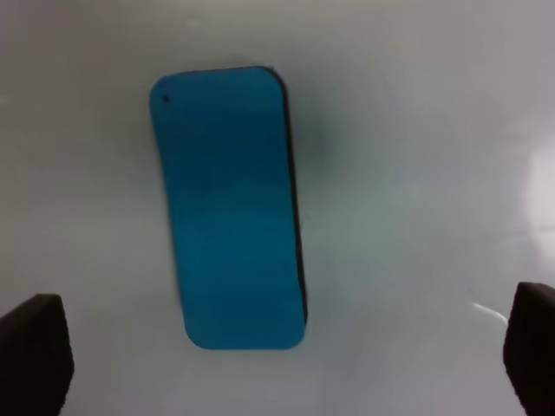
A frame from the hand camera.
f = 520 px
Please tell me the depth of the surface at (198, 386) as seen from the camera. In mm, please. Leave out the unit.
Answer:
242
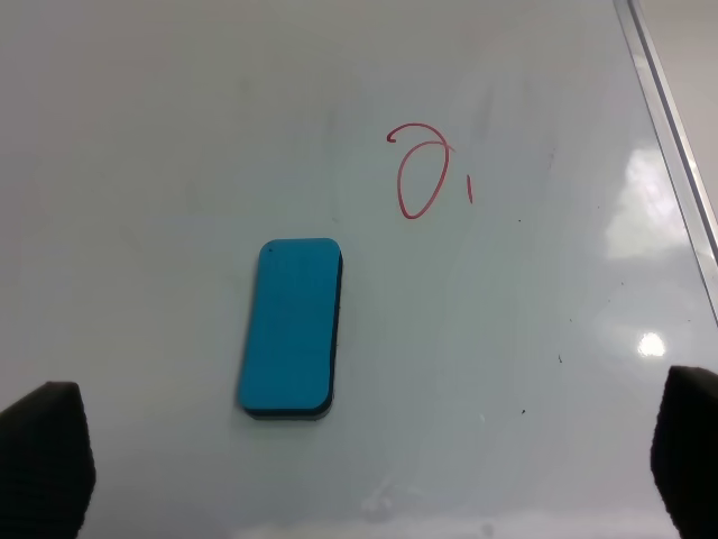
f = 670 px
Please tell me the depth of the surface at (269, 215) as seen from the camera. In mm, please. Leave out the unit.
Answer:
455
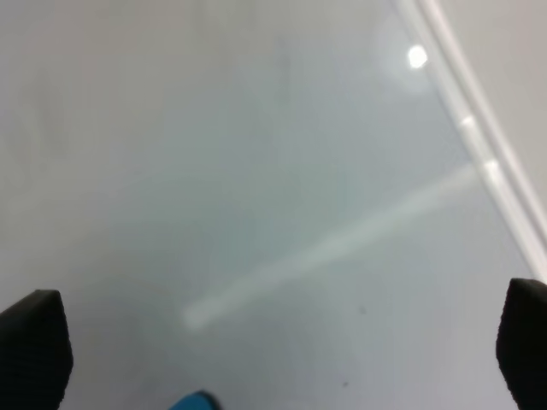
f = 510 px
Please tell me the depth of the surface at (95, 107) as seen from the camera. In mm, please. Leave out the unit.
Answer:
336
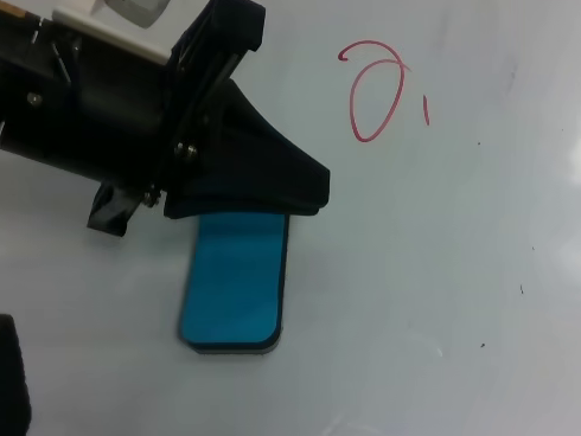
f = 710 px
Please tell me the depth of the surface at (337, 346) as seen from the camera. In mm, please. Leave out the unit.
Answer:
362
